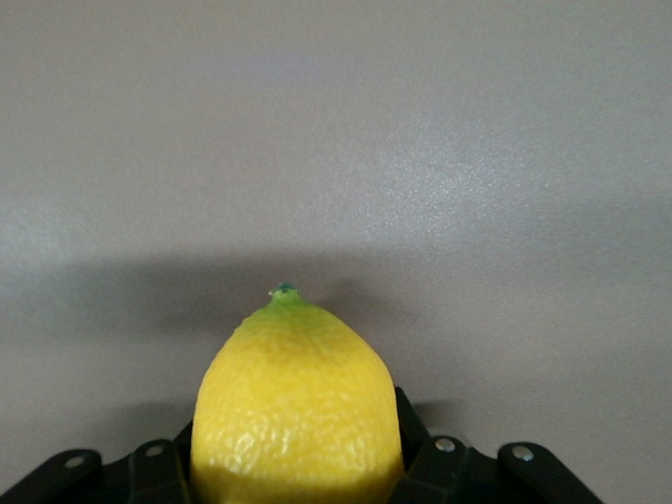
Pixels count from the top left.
From the camera's viewpoint, the closer of the lemon at pixel x=297, y=398 and pixel x=605, y=44 is the lemon at pixel x=297, y=398.
Pixel x=231, y=53 is more remote from the camera than pixel x=307, y=364 by 0.047 m.
From the lens, pixel x=239, y=383 is about 0.106 m away.
In this image, pixel x=613, y=342 is behind pixel x=308, y=354 by roughly 0.048 m.
Pixel x=349, y=244 sits 0.157 m from the camera.
Taking depth into account, the lemon at pixel x=297, y=398 and pixel x=349, y=244 are 0.070 m apart.
